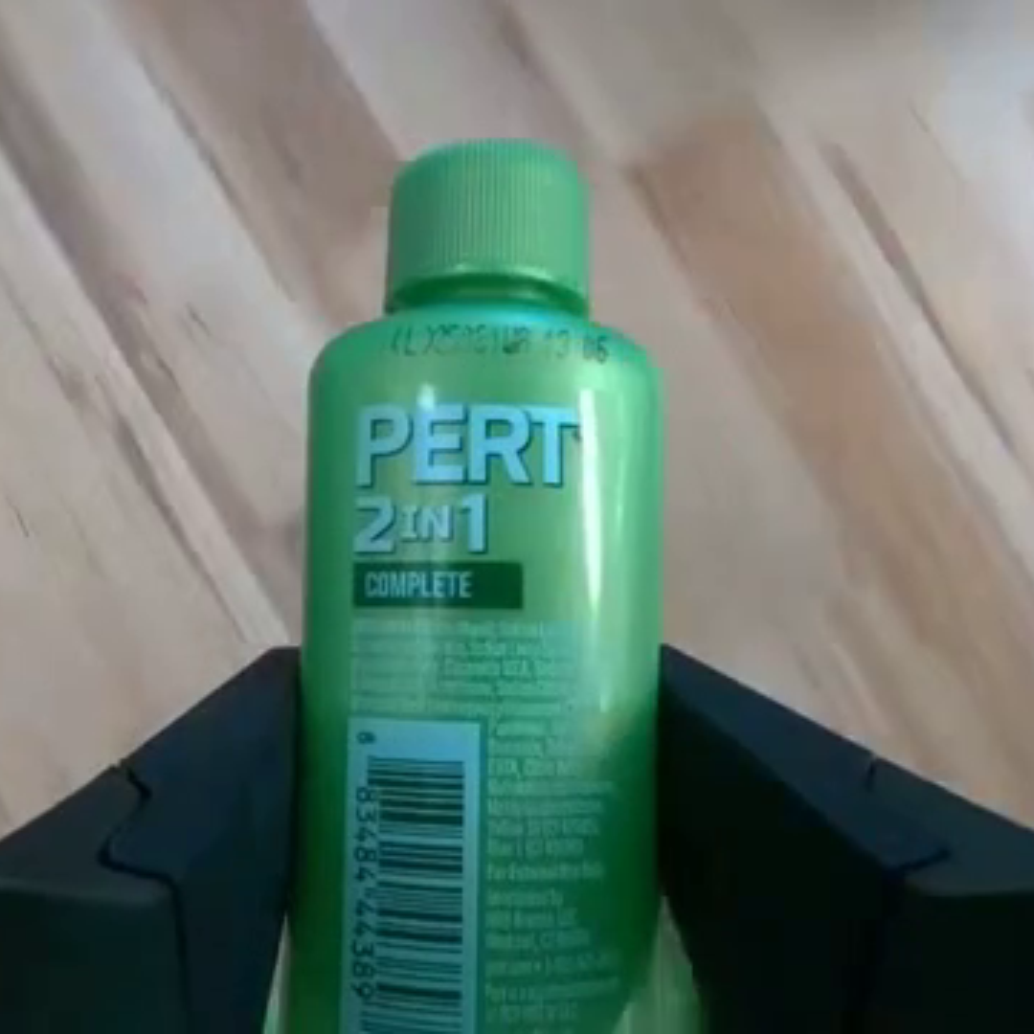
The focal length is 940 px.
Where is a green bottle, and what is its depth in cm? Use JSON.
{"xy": [481, 575], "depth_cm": 8.3}
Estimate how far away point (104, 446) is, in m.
0.238
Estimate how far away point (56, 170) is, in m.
0.240
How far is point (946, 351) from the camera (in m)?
0.225
